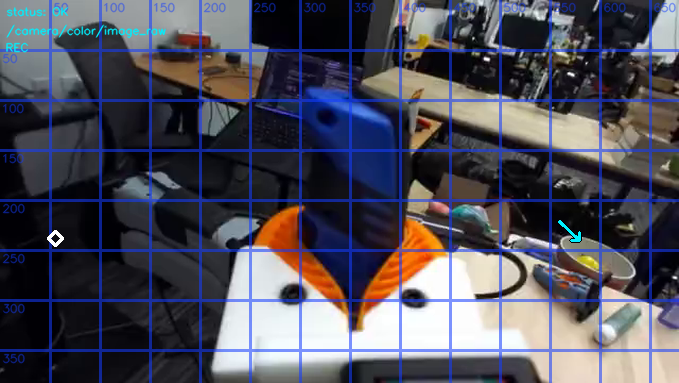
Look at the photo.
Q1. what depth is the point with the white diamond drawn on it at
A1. 1.77 meters

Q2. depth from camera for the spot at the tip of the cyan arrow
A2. 0.92 meters

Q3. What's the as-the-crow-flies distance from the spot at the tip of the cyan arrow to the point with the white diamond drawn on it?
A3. 2.06 meters

